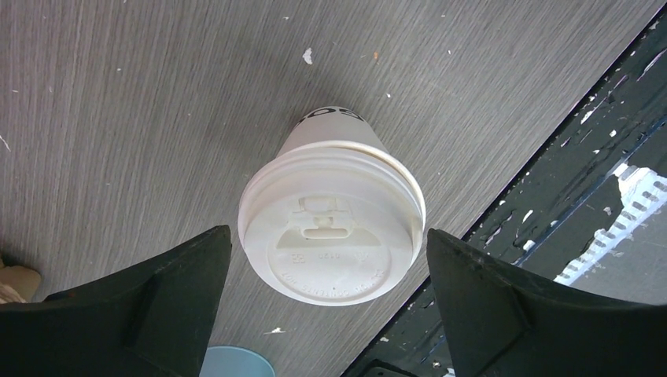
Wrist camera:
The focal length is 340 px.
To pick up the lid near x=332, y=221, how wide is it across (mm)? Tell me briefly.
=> That'd be about 83 millimetres.
